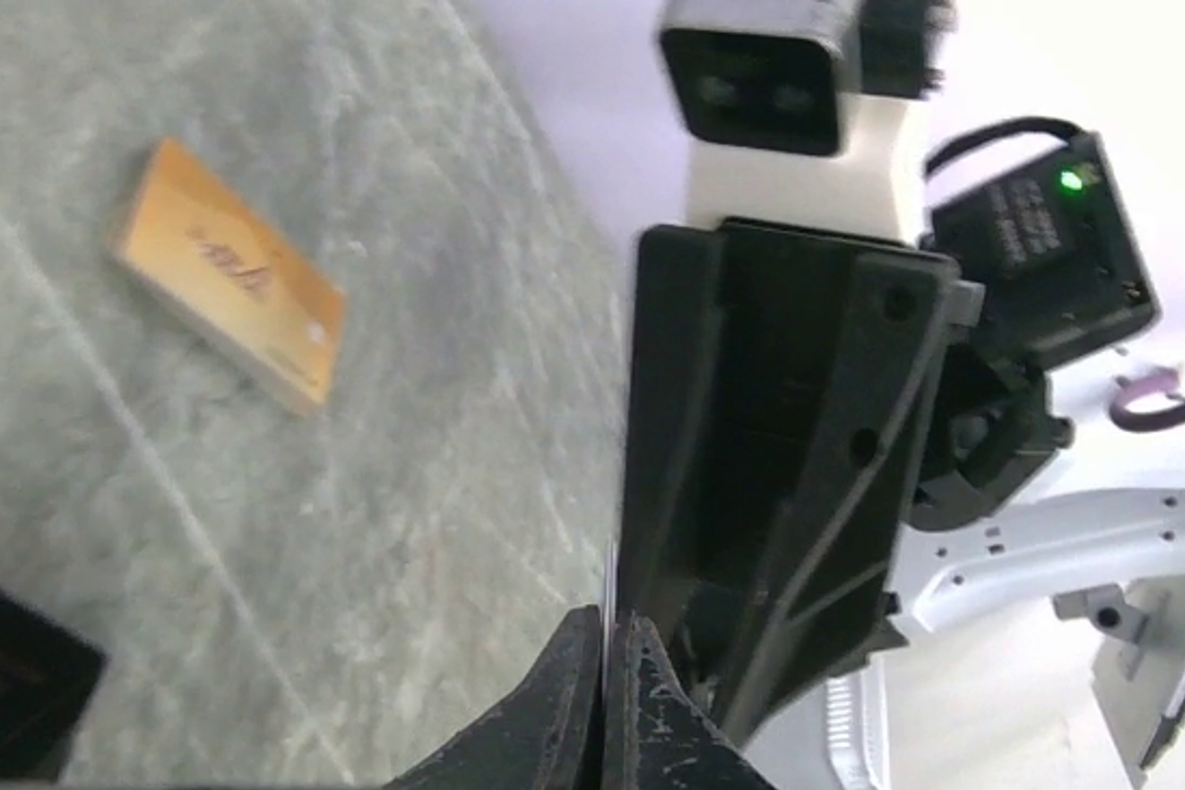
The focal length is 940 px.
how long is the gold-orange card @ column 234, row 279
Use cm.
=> Approximately 8.6 cm.
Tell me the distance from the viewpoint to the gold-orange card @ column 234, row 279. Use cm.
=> 31.3 cm, roughly.
